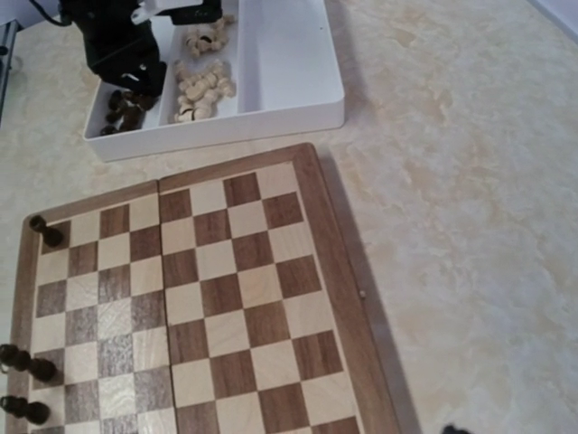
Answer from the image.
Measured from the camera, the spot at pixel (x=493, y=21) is 51.0 cm away.
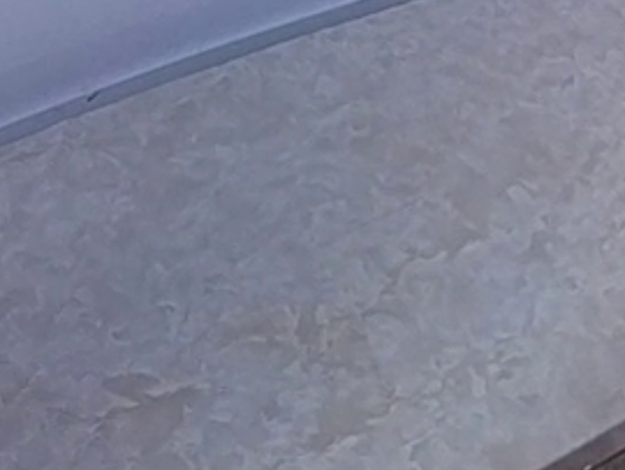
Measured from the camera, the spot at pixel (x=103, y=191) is 48.6 cm away.
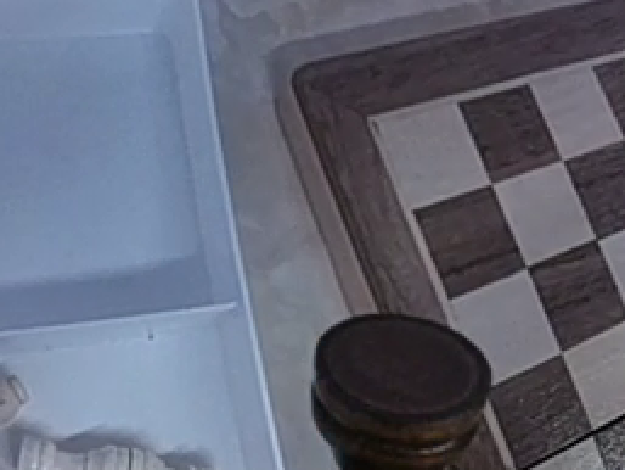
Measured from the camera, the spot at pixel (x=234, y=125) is 28.6 cm away.
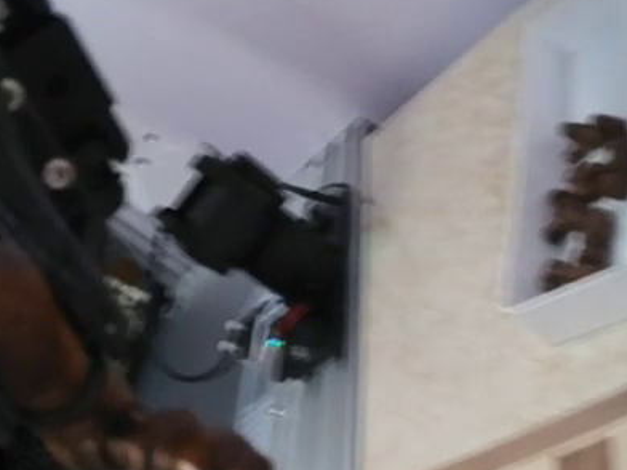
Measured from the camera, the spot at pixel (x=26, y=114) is 16.0 cm away.
